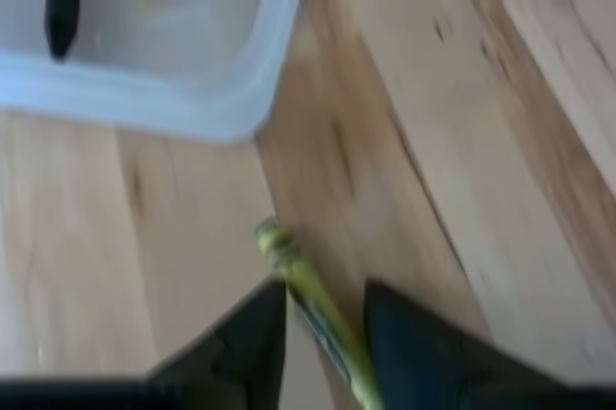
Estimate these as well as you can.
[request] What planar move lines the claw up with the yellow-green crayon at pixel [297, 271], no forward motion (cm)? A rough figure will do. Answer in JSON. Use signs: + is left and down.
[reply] {"left_cm": 1, "down_cm": -1}
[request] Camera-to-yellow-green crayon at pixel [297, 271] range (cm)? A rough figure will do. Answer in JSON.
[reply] {"answer_cm": 11}
